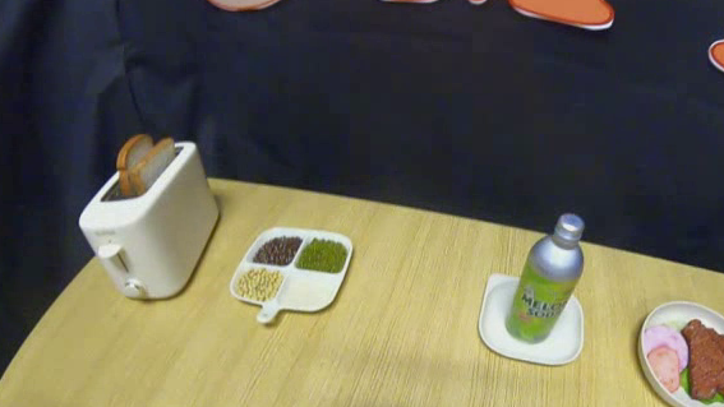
| white toaster pixel | <148, 222> |
| the spot at <543, 61> to the green bottle at pixel <548, 282> straight line (centimeters) | 38.6 |
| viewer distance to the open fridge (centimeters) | Not visible. |
| the spot at <702, 295> camera depth (centimeters) | 47.8 |
